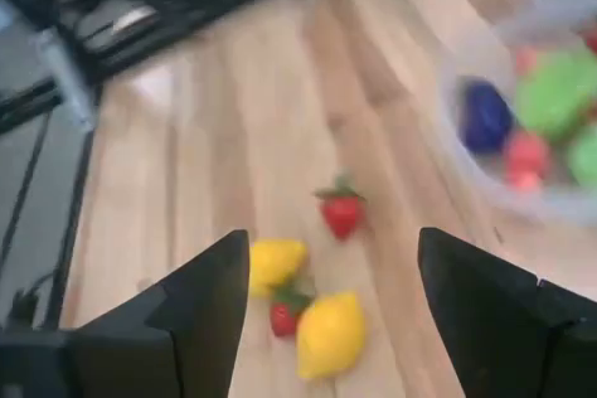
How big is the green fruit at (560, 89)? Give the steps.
Actual span ~ 6.6 cm
Edge pixels: (523, 127), (595, 55)
Span in pixels = sqrt((595 - 523)**2 + (127 - 55)**2) = 102 px
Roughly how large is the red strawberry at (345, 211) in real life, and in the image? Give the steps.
Actual span ~ 3.5 cm
Edge pixels: (330, 189), (355, 226)
Span in pixels = sqrt((355 - 330)**2 + (226 - 189)**2) = 45 px
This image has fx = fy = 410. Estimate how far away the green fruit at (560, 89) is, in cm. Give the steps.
Distance = focal length * actual span / span in pixels = 410 * 6.6 / 102 = 26.5 cm
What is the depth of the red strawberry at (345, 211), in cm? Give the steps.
Distance = focal length * actual span / span in pixels = 410 * 3.5 / 45 = 31.9 cm
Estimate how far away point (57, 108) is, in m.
0.670
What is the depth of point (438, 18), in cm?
41.9
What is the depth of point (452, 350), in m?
0.088
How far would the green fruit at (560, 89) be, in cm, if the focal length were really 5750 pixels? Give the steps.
Distance = focal length * actual span / span in pixels = 5750 * 6.6 / 102 = 372.1 cm
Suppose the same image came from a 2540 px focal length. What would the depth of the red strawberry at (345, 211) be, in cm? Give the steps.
Distance = focal length * actual span / span in pixels = 2540 * 3.5 / 45 = 197.6 cm
